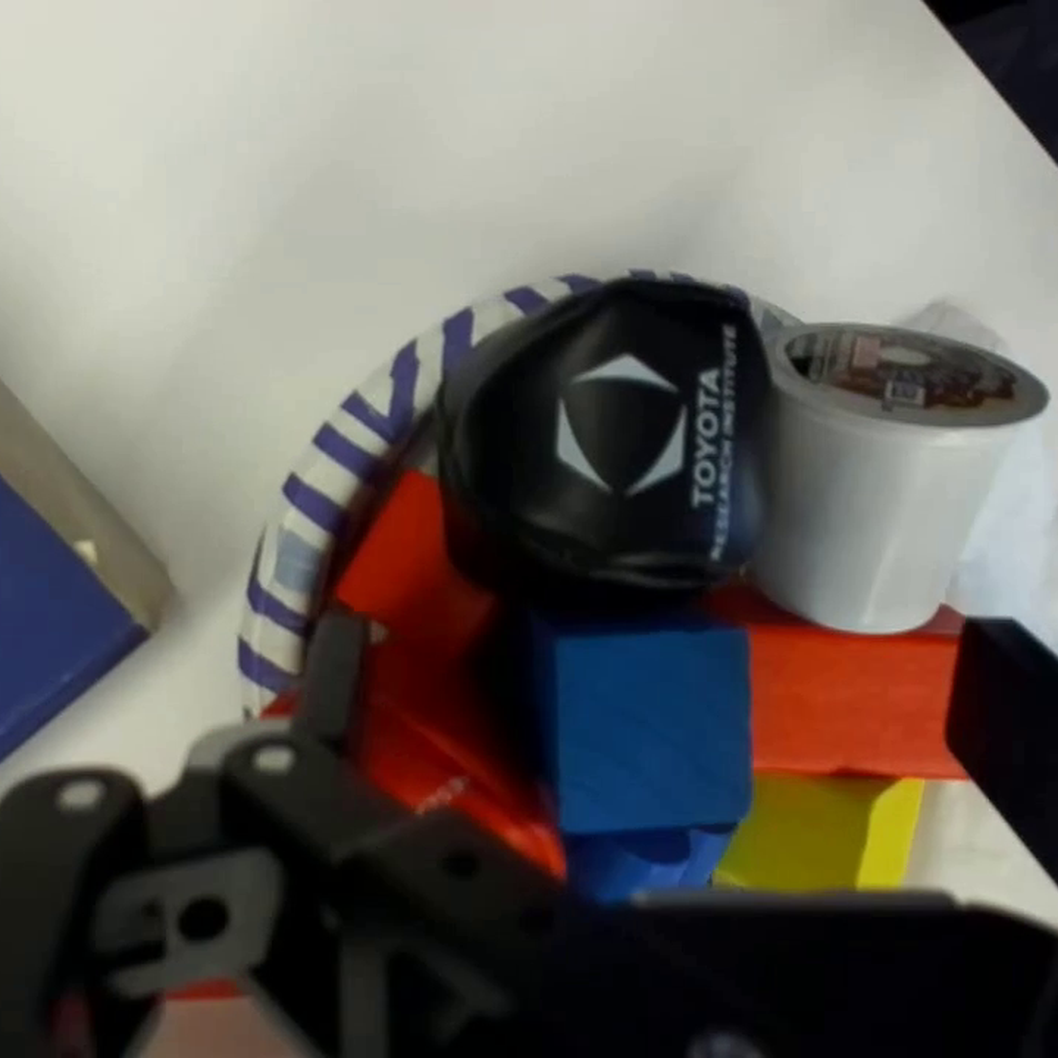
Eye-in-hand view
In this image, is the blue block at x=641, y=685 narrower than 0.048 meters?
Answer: yep
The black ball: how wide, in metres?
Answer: around 0.051 meters
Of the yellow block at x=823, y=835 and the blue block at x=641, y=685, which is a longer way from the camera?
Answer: the yellow block
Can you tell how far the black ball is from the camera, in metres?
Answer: around 0.166 meters
